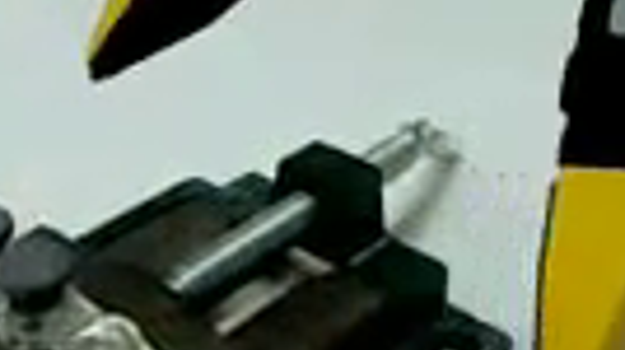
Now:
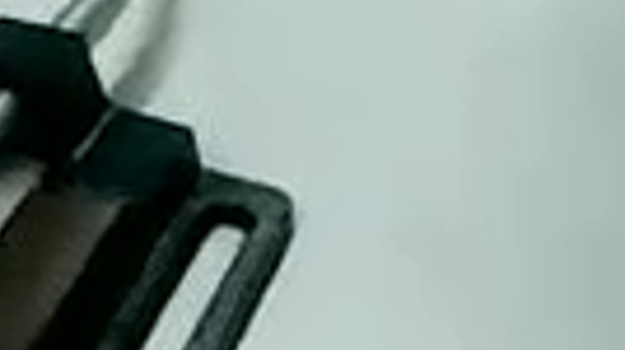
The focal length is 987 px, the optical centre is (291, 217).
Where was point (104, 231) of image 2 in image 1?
[368, 312]
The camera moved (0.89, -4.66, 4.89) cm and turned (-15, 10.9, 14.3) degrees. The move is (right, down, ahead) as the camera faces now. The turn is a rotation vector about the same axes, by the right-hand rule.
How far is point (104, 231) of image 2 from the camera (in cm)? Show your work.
Match in image 1: (368, 312)
Lens distortion: small
Without the rotation = (368, 312) rotated by (15, -10.9, -14.3) degrees = (169, 55)
Shift in y = 55 - 231 = -176 px
Pixels from centre = 55 - 217 = -162 px
Depth = (focal length * move down - pixels from centre * move ahead) / shift = (987 * (-4.66) - (-162) * 4.89) / (-176) = (-4599.42 - (-792.18)) / (-176) = -3807.24 / (-176) = 21.6 cm
